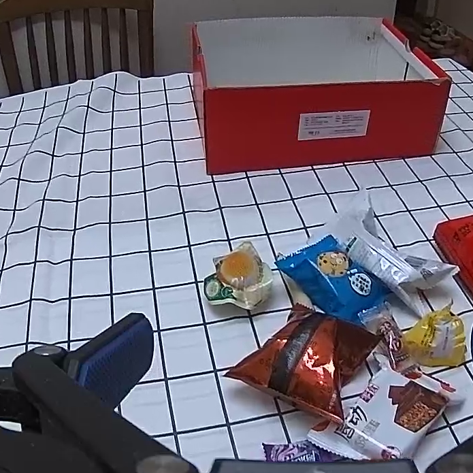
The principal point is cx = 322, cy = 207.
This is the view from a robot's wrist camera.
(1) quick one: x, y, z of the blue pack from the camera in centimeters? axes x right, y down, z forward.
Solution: [2.1, 7.2, 39.8]
